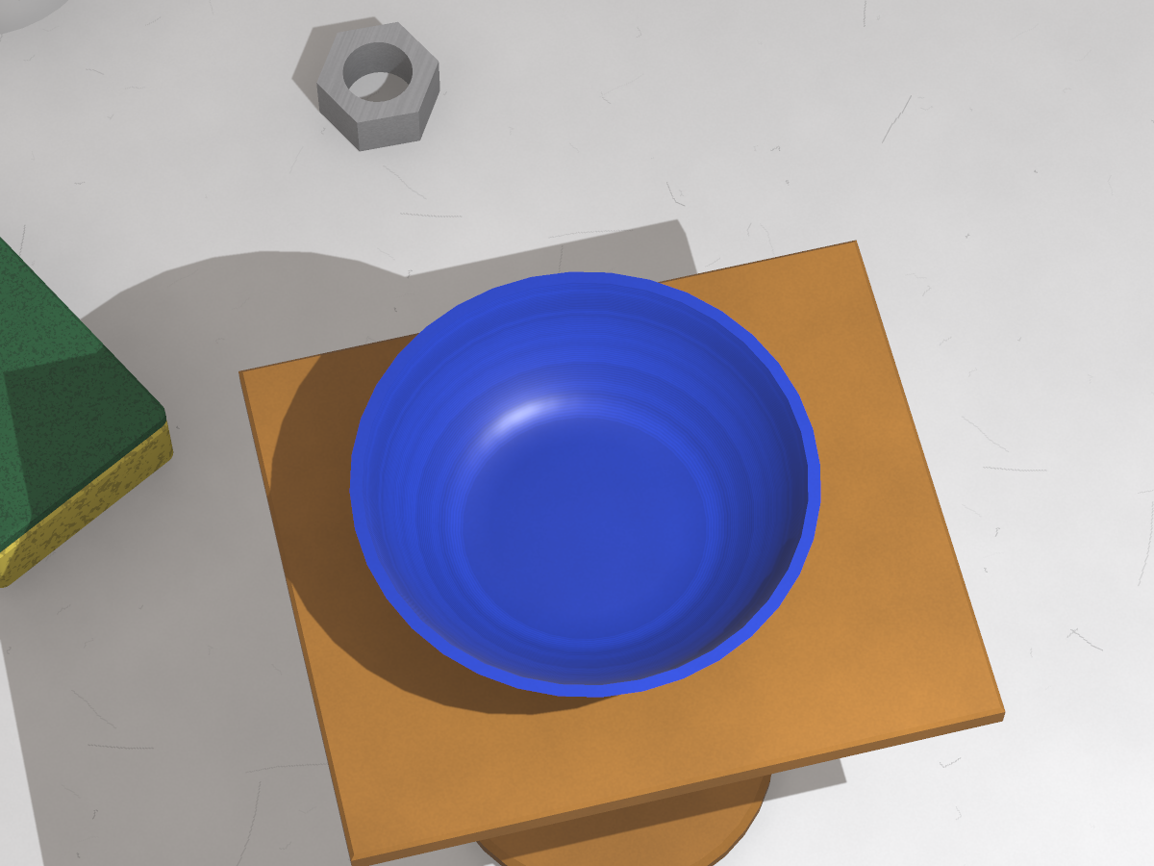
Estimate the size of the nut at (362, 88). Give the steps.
Actual size ≈ 3.6 cm
Edge pixels: (319, 97), (439, 75)
Size in pixels = √((439 − 319)² + (97 − 75)²) = 122 px
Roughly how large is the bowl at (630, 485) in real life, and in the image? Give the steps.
Actual size ≈ 11.2 cm
Edge pixels: (350, 478), (819, 490)
Size in pixels = √((819 − 350)² + (490 − 478)²) = 469 px
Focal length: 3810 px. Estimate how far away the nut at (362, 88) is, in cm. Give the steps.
Distance = focal length × actual size / size in pixels = 3810 × 3.6 / 122 = 112.4 cm
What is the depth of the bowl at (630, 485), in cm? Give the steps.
Distance = focal length × actual size / size in pixels = 3810 × 11.2 / 469 = 91.0 cm
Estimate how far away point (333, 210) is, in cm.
113.2
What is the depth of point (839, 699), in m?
0.915
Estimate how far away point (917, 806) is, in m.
1.050
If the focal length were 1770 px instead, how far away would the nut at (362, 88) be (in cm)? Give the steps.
Distance = focal length × actual size / size in pixels = 1770 × 3.6 / 122 = 52.2 cm
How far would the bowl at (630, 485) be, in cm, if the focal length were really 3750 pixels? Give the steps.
Distance = focal length × actual size / size in pixels = 3750 × 11.2 / 469 = 89.6 cm
